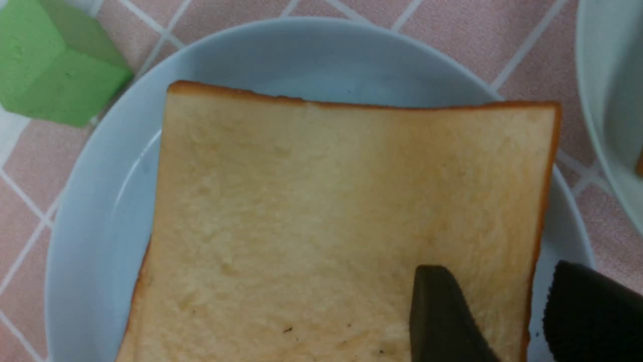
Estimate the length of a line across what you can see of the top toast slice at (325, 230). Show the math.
True size ≈ 11.1 cm
Edges: (153, 221), (539, 243)
Apparent size = sqrt((539 - 153)^2 + (243 - 221)^2) = 387 px
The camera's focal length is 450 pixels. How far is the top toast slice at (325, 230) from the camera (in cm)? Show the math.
Depth = focal length * true size / apparent size = 450 * 11.1 / 387 = 12.9 cm
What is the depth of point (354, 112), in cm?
12.8
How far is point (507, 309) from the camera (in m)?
0.118
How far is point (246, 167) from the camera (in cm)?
13.6
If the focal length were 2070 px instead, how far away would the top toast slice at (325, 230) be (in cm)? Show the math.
Depth = focal length * true size / apparent size = 2070 * 11.1 / 387 = 59.4 cm
